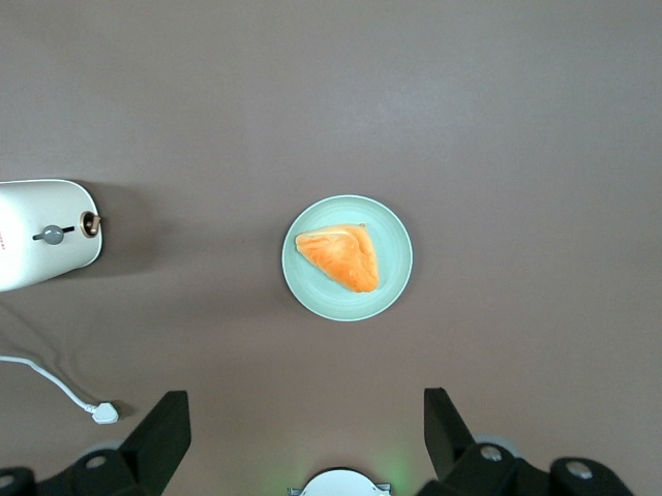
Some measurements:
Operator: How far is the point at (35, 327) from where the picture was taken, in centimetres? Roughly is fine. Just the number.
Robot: 65
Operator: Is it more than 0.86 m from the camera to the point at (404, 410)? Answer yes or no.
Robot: no
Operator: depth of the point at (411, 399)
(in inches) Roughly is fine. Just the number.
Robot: 27
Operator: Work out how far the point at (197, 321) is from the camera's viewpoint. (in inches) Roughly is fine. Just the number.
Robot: 26
